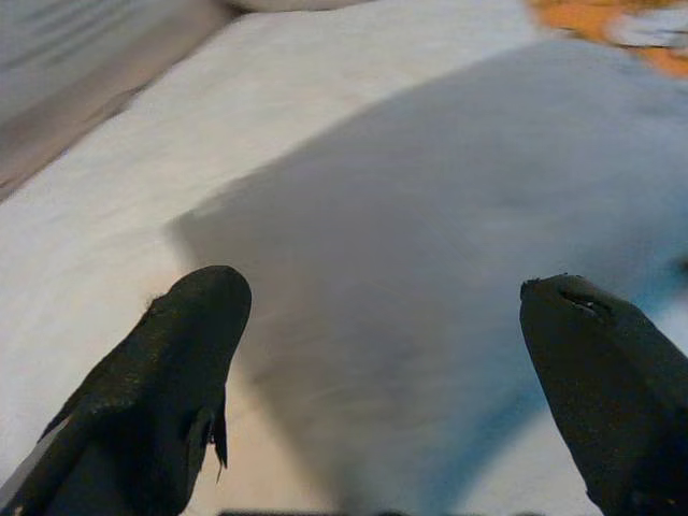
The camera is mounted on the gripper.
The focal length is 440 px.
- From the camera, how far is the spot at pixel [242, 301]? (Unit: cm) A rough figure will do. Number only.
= 10
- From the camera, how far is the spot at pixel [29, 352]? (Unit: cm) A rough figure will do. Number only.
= 41
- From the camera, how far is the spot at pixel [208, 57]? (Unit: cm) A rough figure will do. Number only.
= 88
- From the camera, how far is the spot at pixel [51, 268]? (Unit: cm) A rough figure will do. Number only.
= 49
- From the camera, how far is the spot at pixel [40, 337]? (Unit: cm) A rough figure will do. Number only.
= 42
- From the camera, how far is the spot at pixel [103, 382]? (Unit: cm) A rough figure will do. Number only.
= 6
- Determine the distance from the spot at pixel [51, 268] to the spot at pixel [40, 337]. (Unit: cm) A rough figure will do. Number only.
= 10
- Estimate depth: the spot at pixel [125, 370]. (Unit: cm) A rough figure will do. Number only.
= 6
